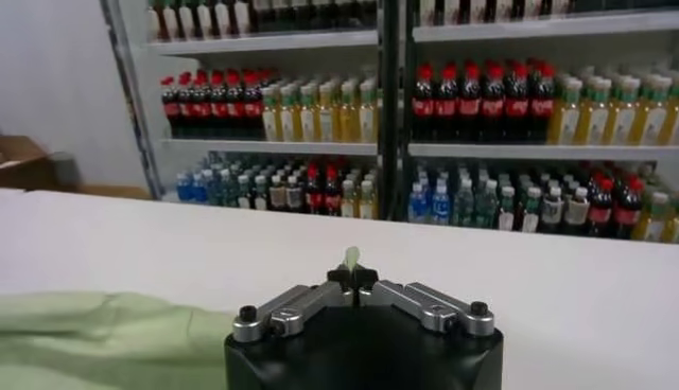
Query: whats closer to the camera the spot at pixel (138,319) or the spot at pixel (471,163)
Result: The spot at pixel (138,319).
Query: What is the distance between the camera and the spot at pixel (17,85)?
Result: Roughly 2270mm.
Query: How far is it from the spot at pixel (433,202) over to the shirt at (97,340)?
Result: Roughly 1090mm.
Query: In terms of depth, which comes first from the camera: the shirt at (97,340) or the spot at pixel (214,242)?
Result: The shirt at (97,340).
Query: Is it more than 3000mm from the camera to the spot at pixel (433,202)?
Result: No.
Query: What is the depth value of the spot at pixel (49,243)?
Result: Roughly 514mm.
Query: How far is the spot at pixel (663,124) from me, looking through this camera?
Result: Roughly 1008mm.
